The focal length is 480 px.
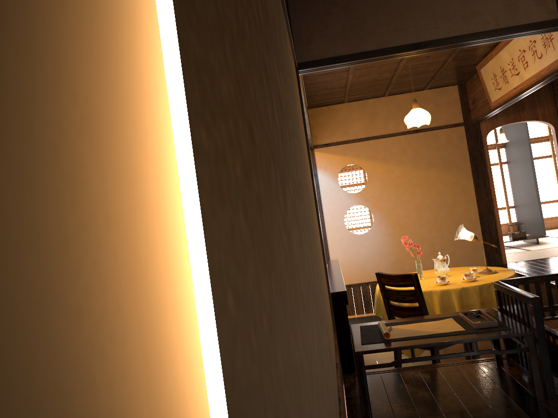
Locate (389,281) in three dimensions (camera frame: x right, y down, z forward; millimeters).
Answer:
(871, 677, 3792)

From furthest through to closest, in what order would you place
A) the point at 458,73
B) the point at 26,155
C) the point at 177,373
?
the point at 458,73, the point at 177,373, the point at 26,155

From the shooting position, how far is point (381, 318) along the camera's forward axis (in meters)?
6.42

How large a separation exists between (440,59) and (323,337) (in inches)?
190

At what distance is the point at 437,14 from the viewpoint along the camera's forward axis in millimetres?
3083

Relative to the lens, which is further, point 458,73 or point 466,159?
point 466,159

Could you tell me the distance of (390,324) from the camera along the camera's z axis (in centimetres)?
290

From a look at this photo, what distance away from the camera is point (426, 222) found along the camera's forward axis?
269 inches

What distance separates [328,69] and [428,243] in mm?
4287

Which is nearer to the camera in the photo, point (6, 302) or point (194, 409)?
point (6, 302)

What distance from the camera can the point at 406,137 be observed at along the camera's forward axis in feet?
22.6

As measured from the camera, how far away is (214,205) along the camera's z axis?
0.88ft

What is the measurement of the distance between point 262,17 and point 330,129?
625cm

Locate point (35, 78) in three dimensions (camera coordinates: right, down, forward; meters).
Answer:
(-0.11, -0.05, 0.22)

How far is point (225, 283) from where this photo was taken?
265 mm

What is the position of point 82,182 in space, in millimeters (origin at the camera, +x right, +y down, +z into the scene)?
(-102, -6, 251)

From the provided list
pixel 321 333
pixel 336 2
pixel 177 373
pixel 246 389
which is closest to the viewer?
pixel 246 389

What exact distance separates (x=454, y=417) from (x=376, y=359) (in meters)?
2.51

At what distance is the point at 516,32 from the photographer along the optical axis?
9.92 feet

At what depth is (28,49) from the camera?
22cm

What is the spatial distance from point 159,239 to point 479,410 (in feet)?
8.10

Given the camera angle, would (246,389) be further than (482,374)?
No

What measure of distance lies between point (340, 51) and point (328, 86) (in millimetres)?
2909
